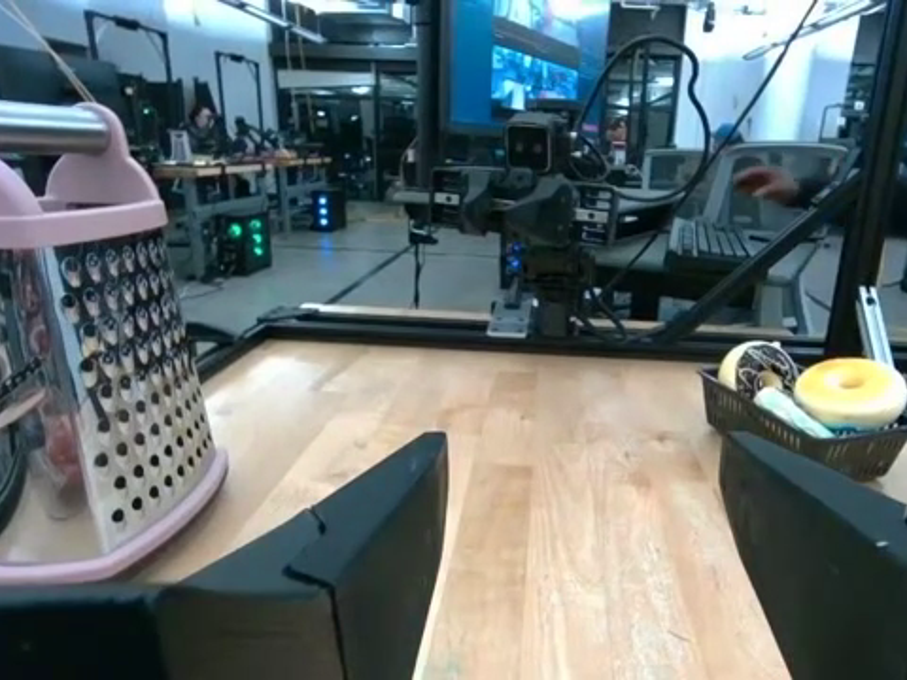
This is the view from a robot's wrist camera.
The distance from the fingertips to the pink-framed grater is 32.3 centimetres.
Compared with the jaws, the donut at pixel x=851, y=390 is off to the right.
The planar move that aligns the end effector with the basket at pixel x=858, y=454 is 24.8 centimetres right and 18.5 centimetres down.
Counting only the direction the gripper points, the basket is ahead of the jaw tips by 32.1 centimetres.
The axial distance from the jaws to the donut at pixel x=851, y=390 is 34.7 centimetres.
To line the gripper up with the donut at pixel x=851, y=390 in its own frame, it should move 24.6 centimetres right and 14.2 centimetres down.
